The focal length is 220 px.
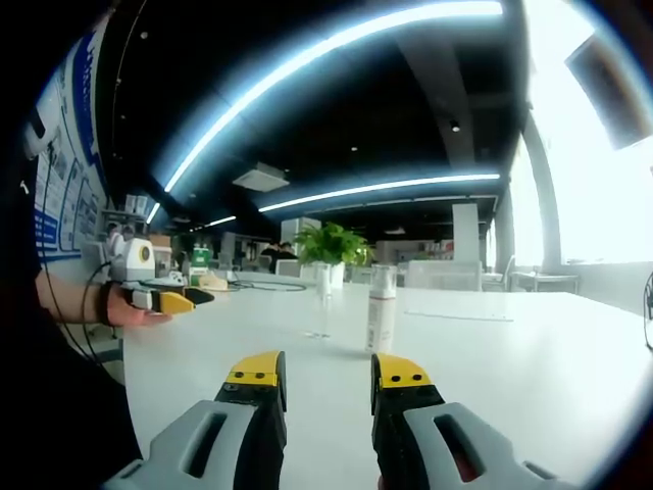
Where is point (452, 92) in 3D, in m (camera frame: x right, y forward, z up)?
(1.295, 1.657, 1.792)

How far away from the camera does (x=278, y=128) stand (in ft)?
8.428

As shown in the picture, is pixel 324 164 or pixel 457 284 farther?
pixel 324 164

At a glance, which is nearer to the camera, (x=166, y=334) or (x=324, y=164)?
(x=166, y=334)

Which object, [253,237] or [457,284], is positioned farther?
[253,237]

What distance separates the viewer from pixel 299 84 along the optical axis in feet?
6.013

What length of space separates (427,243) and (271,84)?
4866 millimetres

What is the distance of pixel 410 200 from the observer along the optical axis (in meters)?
4.659

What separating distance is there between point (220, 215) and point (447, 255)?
19.537 feet

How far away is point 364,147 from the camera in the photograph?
3012 millimetres

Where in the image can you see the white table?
[531,357]

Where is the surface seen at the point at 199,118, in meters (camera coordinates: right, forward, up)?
(-1.854, 2.069, 1.811)

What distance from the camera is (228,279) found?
41.69 inches

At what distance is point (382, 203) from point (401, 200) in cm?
46.3

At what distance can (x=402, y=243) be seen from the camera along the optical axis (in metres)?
5.321

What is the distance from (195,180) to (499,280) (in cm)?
551.2

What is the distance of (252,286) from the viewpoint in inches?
36.67

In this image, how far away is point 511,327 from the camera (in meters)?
0.315
